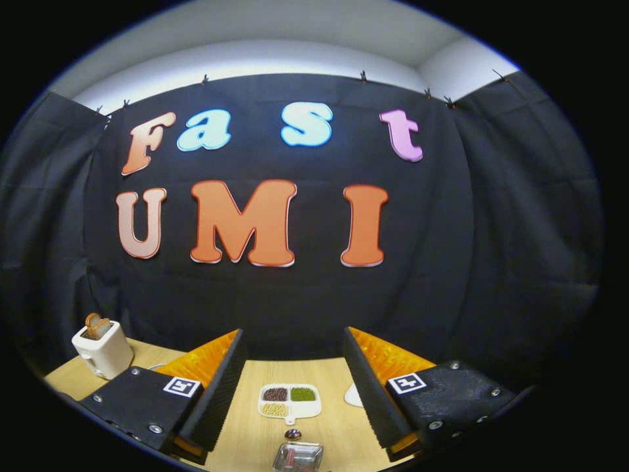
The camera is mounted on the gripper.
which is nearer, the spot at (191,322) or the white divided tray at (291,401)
white divided tray at (291,401)
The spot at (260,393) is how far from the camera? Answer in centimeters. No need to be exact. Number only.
39
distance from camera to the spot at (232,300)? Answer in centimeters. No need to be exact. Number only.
64
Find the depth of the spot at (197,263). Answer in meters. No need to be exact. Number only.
0.63
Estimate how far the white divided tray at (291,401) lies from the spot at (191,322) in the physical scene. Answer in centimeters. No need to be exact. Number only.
49
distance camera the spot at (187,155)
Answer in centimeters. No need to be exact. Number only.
62
